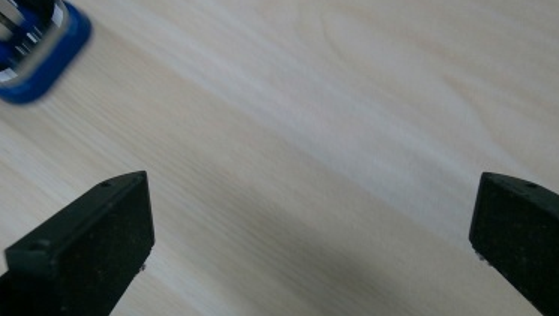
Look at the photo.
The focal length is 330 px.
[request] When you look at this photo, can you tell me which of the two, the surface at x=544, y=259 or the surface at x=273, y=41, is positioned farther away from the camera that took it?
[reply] The surface at x=273, y=41
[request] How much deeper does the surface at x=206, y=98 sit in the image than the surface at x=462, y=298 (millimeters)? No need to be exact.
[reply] Approx. 27 mm
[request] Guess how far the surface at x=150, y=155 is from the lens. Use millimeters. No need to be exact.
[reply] Approx. 150 mm
